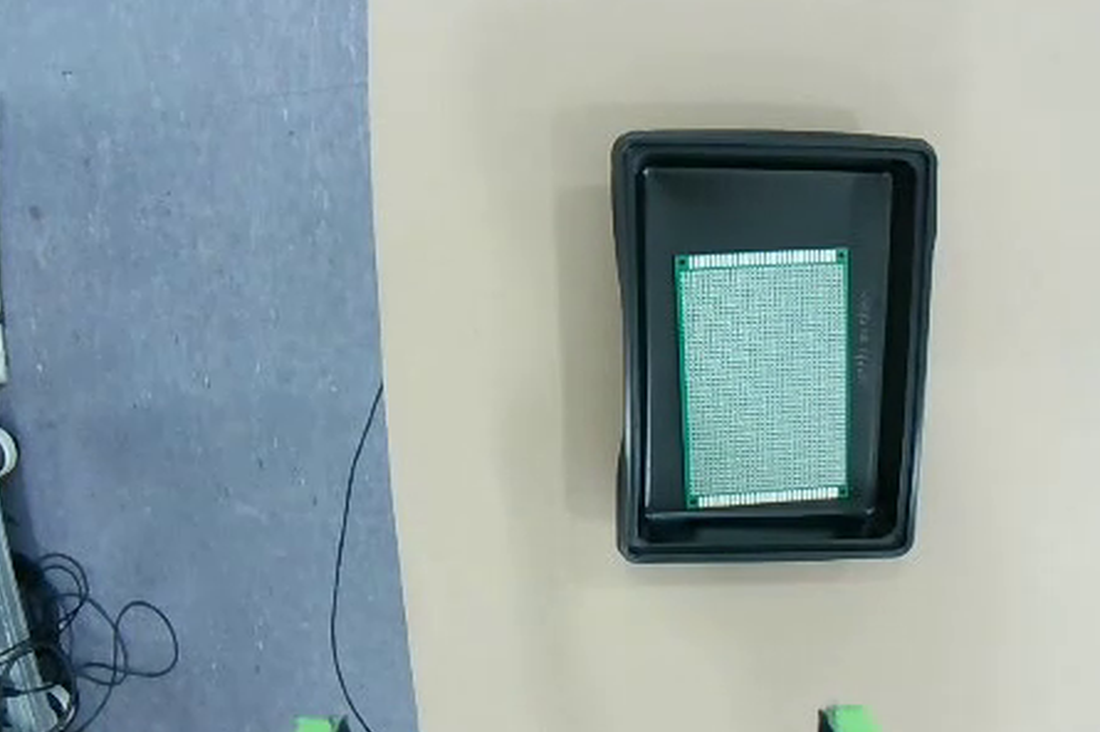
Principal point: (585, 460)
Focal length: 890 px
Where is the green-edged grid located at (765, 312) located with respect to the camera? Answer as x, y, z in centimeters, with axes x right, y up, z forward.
[8.1, 6.6, 39.7]
